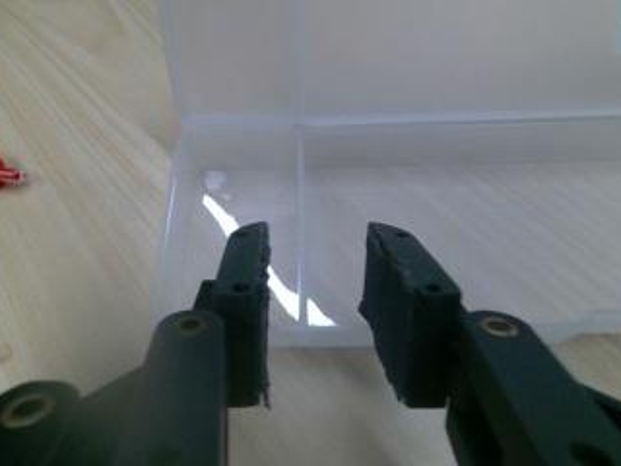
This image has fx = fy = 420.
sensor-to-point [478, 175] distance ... 6 inches
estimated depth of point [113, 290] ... 5 inches
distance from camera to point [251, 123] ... 7 inches
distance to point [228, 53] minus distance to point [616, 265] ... 2 inches
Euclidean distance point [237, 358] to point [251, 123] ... 5 inches
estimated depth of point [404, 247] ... 4 inches
